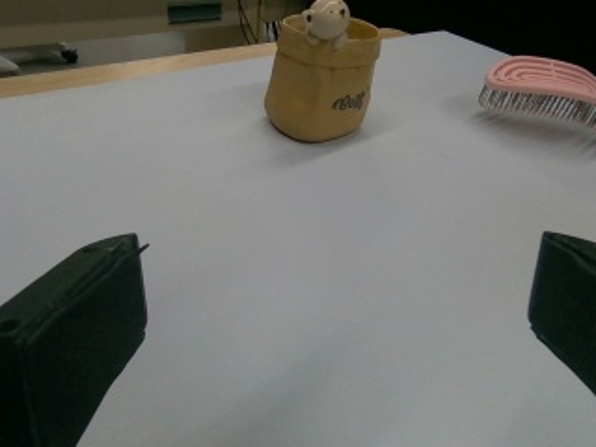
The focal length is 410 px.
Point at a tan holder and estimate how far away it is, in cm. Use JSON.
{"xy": [317, 97], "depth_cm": 29.3}
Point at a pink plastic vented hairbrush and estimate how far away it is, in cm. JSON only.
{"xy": [537, 86], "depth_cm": 35.6}
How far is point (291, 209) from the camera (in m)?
0.25
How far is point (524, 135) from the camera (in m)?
0.38
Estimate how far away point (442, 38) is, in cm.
61.2
